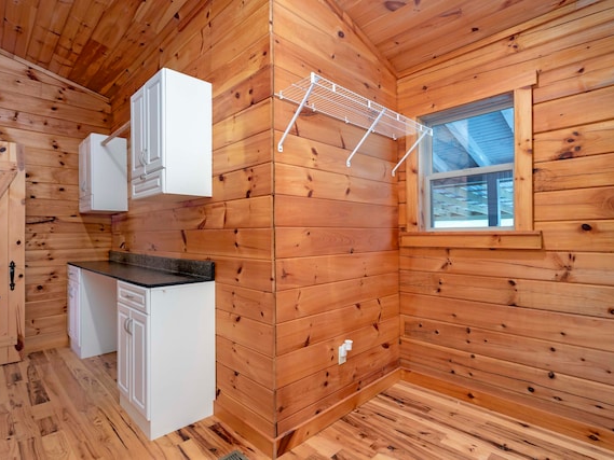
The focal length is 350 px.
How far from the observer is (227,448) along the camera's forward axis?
1858 millimetres

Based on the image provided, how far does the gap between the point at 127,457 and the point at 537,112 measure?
2.92 metres

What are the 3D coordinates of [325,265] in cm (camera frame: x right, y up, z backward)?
(11, -21, -205)

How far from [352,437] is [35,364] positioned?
2850 millimetres

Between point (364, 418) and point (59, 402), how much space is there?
2.00 m

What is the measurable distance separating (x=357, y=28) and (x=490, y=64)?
881 millimetres

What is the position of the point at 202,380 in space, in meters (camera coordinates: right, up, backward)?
(-0.63, -0.91, -2.14)

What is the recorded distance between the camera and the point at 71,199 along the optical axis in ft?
12.1

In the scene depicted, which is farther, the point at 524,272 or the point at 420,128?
the point at 420,128

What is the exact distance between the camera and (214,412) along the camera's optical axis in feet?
7.17

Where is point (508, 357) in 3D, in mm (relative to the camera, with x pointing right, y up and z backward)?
(1247, -785, -2124)

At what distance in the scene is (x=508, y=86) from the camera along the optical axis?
2.12m

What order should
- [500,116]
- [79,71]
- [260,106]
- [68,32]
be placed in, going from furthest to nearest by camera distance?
[79,71] > [68,32] > [500,116] > [260,106]

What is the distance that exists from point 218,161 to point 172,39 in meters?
1.22

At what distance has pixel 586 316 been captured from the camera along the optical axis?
6.09 ft

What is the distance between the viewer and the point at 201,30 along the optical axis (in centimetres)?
236

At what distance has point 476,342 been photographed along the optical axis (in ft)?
7.44

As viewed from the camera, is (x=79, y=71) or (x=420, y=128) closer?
(x=420, y=128)

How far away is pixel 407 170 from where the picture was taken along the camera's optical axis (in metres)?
2.62

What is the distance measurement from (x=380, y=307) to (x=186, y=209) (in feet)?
5.07

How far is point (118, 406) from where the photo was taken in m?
2.32

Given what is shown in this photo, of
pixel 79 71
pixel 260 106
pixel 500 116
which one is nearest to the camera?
pixel 260 106

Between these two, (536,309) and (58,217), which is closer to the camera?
(536,309)
